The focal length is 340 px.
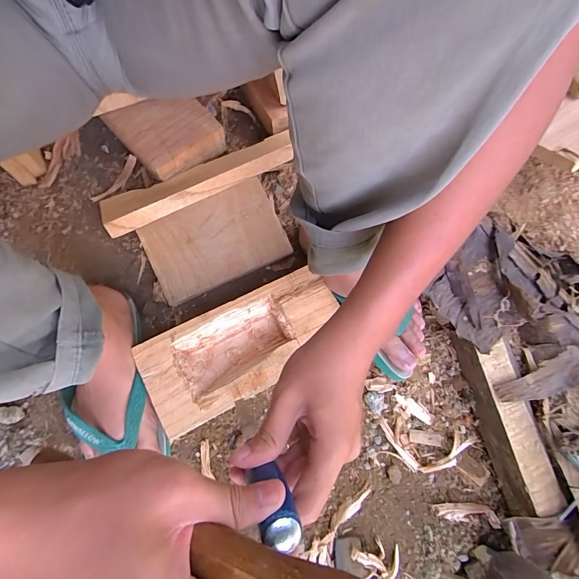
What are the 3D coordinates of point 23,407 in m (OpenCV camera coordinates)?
(-0.334, 0.148, 0.430)

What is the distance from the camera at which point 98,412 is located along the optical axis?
0.398 m

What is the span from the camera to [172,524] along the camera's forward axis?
0.163m

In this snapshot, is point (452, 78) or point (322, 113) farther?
point (322, 113)

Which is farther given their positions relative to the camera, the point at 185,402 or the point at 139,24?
the point at 185,402

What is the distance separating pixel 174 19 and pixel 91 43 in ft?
0.445

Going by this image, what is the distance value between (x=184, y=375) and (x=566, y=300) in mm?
505

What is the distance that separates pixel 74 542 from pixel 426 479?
469 mm

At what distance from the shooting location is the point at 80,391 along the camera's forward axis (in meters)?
0.414

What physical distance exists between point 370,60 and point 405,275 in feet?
0.479

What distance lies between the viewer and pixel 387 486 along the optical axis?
0.478 metres

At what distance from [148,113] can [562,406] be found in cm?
68.8

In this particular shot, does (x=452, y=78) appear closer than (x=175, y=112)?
Yes

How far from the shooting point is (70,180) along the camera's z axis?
50.7 centimetres

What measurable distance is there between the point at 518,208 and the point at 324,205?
417 millimetres

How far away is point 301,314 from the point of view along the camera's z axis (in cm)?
44.7

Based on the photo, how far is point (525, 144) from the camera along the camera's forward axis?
9.40 inches

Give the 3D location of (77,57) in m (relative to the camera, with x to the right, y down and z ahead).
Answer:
(-0.189, -0.207, 0.305)

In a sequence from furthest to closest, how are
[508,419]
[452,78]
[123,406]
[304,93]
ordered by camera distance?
[508,419], [123,406], [304,93], [452,78]

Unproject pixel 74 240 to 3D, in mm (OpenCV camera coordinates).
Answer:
(-310, -70, 495)

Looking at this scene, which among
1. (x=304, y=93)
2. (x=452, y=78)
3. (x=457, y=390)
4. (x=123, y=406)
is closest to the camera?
(x=452, y=78)

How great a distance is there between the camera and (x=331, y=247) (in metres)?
0.319

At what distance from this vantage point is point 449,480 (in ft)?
1.593
